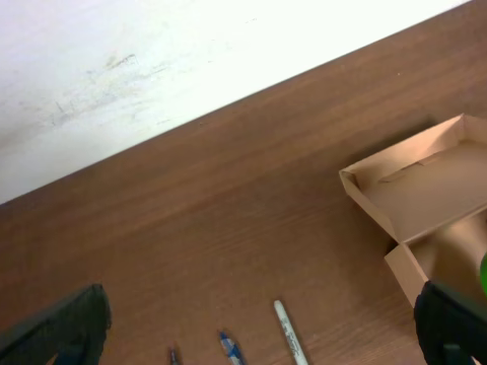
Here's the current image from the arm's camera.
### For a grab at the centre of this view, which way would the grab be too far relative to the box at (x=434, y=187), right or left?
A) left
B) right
A) left

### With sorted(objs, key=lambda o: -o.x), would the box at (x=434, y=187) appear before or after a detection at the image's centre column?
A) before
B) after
A) before

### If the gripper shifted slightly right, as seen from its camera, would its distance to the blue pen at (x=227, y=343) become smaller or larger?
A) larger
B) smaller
A) larger

